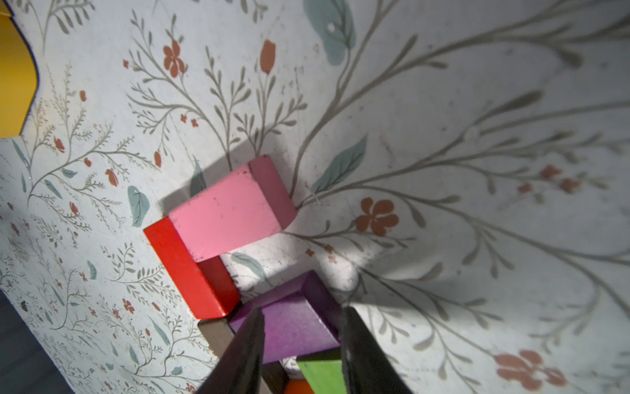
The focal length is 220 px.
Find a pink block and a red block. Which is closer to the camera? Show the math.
Pink block: pixel (243, 209), depth ≈ 9.0 cm
Red block: pixel (204, 283), depth ≈ 12.0 cm
Comparison: 9.0 < 12.0
Closer: pink block
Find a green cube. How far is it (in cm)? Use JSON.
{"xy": [320, 365], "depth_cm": 10.4}
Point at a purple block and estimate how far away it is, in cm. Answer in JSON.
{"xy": [300, 308], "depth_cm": 9.8}
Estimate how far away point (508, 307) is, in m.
0.078
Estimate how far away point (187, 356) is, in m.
0.193
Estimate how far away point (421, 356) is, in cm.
9.9
